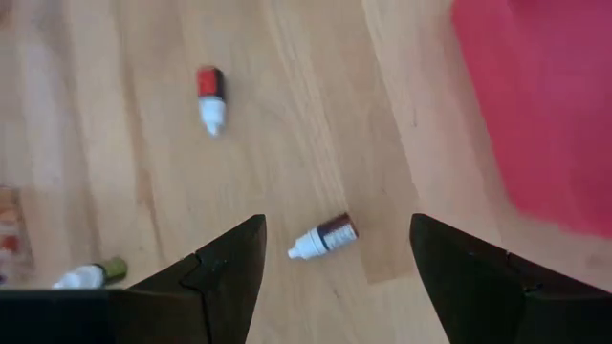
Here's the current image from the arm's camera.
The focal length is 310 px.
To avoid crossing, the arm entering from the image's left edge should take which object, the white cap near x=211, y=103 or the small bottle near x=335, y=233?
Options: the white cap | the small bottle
the white cap
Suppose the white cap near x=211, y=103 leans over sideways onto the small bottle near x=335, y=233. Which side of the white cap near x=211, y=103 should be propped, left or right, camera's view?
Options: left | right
right
